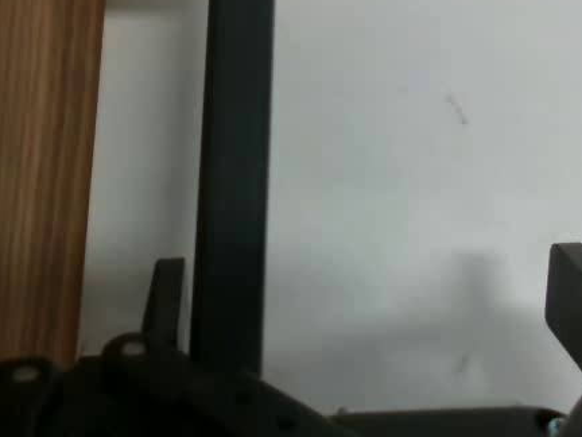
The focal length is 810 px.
Measure pixel (166,89) to the handle bar at (233,124), straight line. Measure in millimeters. About 79 mm.
I'd like the distance from the camera to the handle bar at (233,124). Measure in millimeters. About 170 mm.
How far from the camera would you say pixel (88,273) is (millimeters)? About 232 mm.
which one closer to camera, pixel (222,99) or pixel (166,89)? Pixel (222,99).
What distance is pixel (534,173) from the camera at (millimeters)? About 232 mm.
Is pixel (325,8) less than 100 mm out from the lens? No.
